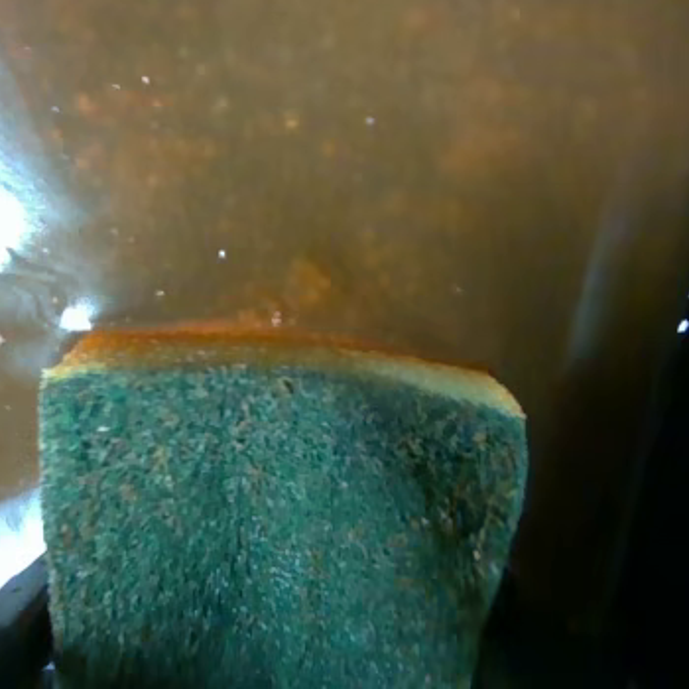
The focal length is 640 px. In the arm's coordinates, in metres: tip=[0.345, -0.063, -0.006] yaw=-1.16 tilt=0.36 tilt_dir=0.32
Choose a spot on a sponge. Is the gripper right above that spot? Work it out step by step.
Sponge: pixel (278, 512)
Where the gripper would land: (264, 562)
Error right in the image ≈ 0.001 m
Error up in the image ≈ 0.018 m
Image right, in the arm's axes = (cos(yaw), sin(yaw)) = (cos(-1.16), sin(-1.16)) = (0.399, -0.917)
Image up, in the arm's axes = (-sin(yaw), cos(yaw)) = (0.917, 0.399)
Move = error right · image right + error up · image up = 0.001 · (0.399, -0.917) + 0.018 · (0.917, 0.399) = (0.017, 0.006) m
Goal = tip + move = (0.345, -0.063) + (0.017, 0.006) = (0.362, -0.057) m
Length of the move = √(0.017² + 0.006²) = 0.018 m
Lined up (within 0.02 m)? 0.018 < 0.02, so yes
